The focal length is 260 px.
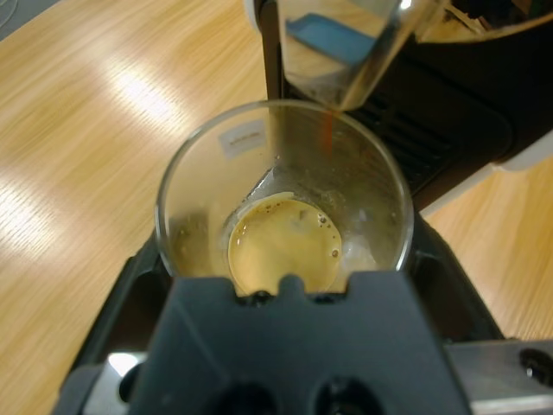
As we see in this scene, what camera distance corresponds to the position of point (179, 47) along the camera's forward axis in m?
0.240

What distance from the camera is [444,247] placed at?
0.261 ft

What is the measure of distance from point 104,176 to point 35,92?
0.121 metres

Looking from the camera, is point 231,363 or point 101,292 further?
point 101,292

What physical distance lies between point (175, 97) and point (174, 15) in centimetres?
10.8

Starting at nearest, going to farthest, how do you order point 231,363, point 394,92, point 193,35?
point 231,363 → point 394,92 → point 193,35

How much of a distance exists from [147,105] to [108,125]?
0.035 meters

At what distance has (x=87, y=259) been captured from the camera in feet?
0.574

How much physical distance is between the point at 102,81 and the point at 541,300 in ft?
1.264

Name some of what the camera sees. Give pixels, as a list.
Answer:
- glass (285, 207)

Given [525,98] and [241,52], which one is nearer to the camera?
[525,98]

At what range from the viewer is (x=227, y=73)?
0.231 meters

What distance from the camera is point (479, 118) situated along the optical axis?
67 millimetres

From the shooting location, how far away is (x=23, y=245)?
0.177m

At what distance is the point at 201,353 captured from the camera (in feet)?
0.149

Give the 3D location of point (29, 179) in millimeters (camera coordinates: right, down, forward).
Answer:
(-195, -35, 194)

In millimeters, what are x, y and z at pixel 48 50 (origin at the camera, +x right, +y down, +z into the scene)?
(-227, -168, 238)

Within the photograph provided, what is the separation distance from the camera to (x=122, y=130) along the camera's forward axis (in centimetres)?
20.9
